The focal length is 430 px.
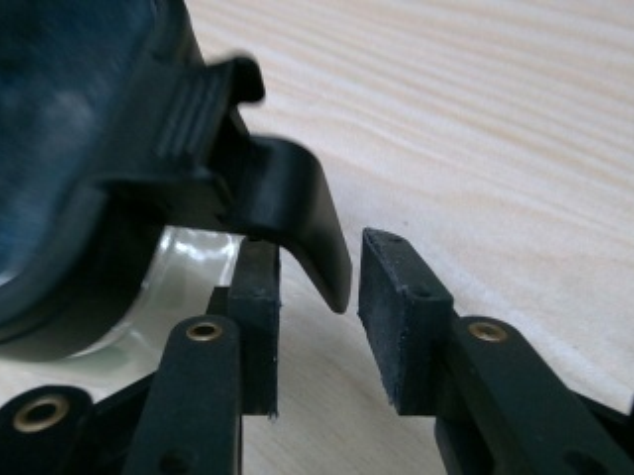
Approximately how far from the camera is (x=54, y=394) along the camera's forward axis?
57 millimetres

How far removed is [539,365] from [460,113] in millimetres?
126

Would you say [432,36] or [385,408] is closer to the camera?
[385,408]

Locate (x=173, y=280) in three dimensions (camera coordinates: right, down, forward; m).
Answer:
(-0.050, 0.015, 0.146)

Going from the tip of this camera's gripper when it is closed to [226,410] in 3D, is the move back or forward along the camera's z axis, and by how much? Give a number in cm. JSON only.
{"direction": "back", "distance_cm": 6.0}

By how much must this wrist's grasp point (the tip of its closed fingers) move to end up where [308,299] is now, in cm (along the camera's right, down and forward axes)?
(-0.3, 1.4, 2.8)

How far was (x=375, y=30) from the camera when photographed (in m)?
0.193

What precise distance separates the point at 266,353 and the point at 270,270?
1.6cm

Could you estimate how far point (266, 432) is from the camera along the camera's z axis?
0.405 feet

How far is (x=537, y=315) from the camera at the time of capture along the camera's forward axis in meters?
0.134

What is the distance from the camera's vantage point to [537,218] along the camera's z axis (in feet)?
0.486

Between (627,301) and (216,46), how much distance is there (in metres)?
0.186

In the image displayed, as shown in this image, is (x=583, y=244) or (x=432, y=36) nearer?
(x=583, y=244)

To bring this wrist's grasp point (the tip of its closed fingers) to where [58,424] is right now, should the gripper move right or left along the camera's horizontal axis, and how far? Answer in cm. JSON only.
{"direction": "left", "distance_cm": 3.3}

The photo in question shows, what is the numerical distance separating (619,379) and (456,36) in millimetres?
142

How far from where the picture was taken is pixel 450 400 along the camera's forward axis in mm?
73

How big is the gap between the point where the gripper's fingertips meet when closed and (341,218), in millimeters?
43

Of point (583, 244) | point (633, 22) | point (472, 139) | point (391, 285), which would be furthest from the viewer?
point (633, 22)

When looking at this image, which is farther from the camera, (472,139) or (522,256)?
(472,139)

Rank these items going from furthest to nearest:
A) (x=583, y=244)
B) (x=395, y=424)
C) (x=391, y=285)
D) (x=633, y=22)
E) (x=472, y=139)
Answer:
(x=633, y=22)
(x=472, y=139)
(x=583, y=244)
(x=395, y=424)
(x=391, y=285)

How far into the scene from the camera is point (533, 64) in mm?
178

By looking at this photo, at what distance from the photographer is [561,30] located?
0.185 metres

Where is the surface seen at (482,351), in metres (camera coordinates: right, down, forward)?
(0.025, 0.017, 0.067)

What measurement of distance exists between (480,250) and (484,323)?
0.074 m

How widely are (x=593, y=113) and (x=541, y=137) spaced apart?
0.87 inches

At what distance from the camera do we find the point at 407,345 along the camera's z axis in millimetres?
75

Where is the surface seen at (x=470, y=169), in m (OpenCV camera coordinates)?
(0.054, -0.024, 0.158)
